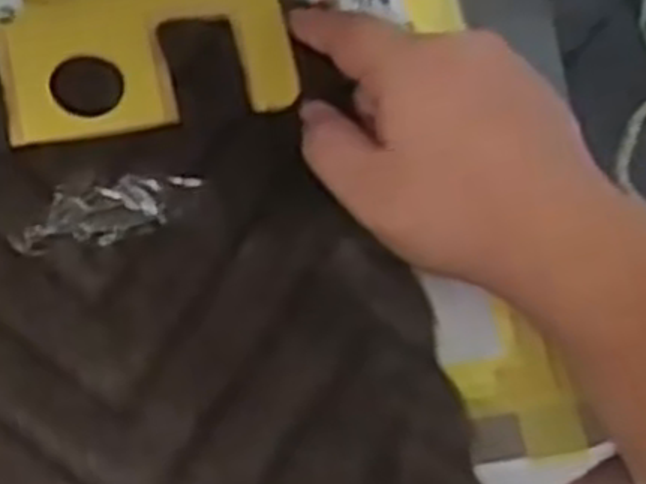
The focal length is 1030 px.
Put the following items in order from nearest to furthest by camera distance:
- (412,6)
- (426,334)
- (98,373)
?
(98,373)
(426,334)
(412,6)

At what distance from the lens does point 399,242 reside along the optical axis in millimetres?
423

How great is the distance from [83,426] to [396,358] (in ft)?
0.424

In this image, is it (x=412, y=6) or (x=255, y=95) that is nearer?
(x=255, y=95)

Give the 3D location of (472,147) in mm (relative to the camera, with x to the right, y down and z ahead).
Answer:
(51, -33, 400)

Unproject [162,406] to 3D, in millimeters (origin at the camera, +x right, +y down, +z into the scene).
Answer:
(-61, 64, 395)

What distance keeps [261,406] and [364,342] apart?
2.02 inches

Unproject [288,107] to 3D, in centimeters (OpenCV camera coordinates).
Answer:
(-1.6, -5.8, 45.8)

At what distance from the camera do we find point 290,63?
0.467 meters

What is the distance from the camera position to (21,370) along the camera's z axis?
1.264ft

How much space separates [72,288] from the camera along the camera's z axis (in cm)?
40.3

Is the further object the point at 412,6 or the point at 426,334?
the point at 412,6

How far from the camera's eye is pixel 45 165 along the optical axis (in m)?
0.425

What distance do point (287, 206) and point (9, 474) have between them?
15.9cm

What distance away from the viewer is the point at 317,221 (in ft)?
1.450

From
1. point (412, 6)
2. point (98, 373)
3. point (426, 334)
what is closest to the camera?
point (98, 373)

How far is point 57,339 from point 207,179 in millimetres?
95

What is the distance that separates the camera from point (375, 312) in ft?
1.431

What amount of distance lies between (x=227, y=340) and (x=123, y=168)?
0.088 metres

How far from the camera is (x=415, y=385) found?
1.406 feet

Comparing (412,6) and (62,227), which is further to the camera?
(412,6)

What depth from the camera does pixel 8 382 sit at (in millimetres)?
382

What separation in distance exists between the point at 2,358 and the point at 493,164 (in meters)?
0.196
